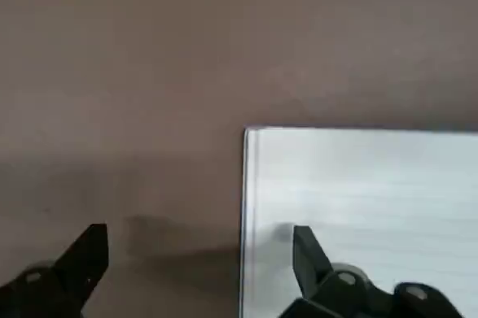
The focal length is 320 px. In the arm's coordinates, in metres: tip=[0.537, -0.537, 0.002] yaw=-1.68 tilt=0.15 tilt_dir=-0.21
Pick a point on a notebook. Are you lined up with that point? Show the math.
Notebook: at (386, 199)
Going straight down, the gripper lands at: (203, 223)
Gap right in the image ≈ 0.094 m
Gap up in the image ≈ 0.014 m
Image right, in the arm's axes = (cos(yaw), sin(yaw)) = (cos(-1.68), sin(-1.68)) = (-0.109, -0.994)
Image up, in the arm's axes = (-sin(yaw), cos(yaw)) = (0.994, -0.109)
Move = gap right × image right + gap up × image up = 0.094 × (-0.109, -0.994) + 0.014 × (0.994, -0.109) = (0.004, -0.095) m
New position = tip + move = (0.537, -0.537) + (0.004, -0.095) = (0.541, -0.632) m
Length of the move = √(0.004² + (-0.095)²) = 0.095 m
Lined up (within 0.02 m)? 0.095 ≥ 0.02, so no
